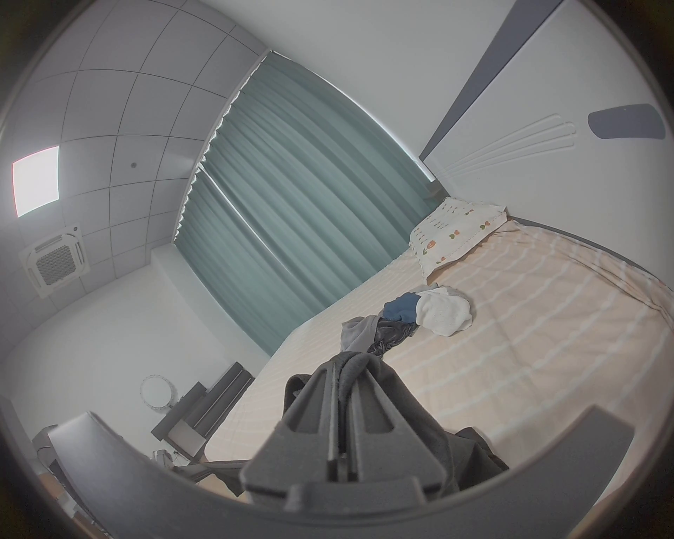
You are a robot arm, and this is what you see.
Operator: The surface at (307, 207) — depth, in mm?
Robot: 1739 mm
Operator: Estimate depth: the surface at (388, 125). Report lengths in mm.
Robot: 1106 mm
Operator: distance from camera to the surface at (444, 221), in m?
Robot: 0.828 m
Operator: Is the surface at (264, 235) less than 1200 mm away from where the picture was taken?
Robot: nope
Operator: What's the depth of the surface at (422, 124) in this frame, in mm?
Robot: 643 mm
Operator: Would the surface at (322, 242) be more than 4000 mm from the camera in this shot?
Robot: nope
